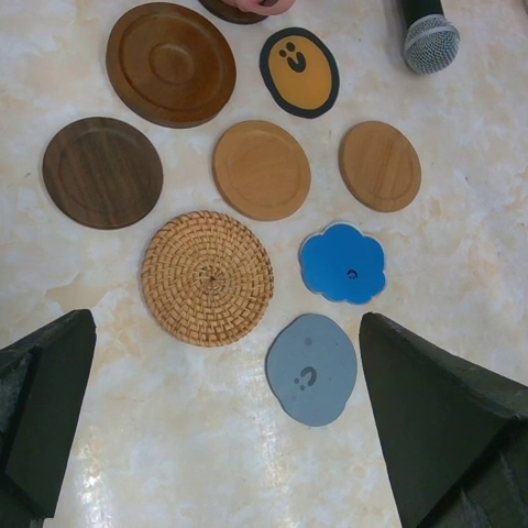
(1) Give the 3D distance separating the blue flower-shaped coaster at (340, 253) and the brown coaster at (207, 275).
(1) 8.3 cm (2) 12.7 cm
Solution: (2) 12.7 cm
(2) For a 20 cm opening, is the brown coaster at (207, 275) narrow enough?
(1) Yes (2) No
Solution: (1) Yes
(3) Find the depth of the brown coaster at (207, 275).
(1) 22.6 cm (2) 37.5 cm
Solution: (2) 37.5 cm
